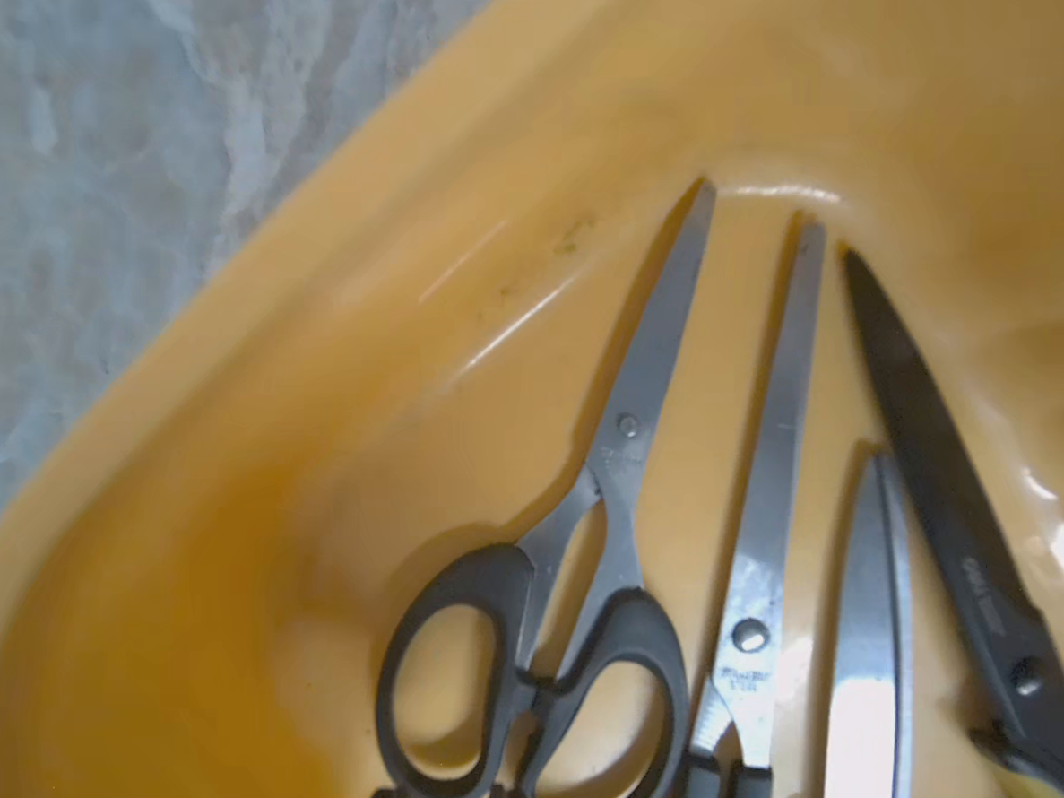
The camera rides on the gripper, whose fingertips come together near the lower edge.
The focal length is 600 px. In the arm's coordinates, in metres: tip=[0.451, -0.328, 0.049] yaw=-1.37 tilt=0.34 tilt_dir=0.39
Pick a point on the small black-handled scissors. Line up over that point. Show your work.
Small black-handled scissors: at (618, 474)
Where the gripper would land: (468, 720)
Error right in the picture ≈ 0.028 m
Error up in the picture ≈ 0.045 m
Picture right, in the arm's axes = (cos(yaw), sin(yaw)) = (cos(-1.37), sin(-1.37)) = (0.199, -0.980)
Picture up, in the arm's axes = (-sin(yaw), cos(yaw)) = (0.980, 0.199)
Move = error right * picture right + error up * picture up = 0.028 * (0.199, -0.980) + 0.045 * (0.980, 0.199) = (0.050, -0.018) m
Target = tip + move = (0.451, -0.328) + (0.050, -0.018) = (0.501, -0.346) m
Distance to move = sqrt(0.050^2 + (-0.018)^2) = 0.053 m
Lined up to begin with (within 0.02 m)? 0.053 >= 0.02, so no
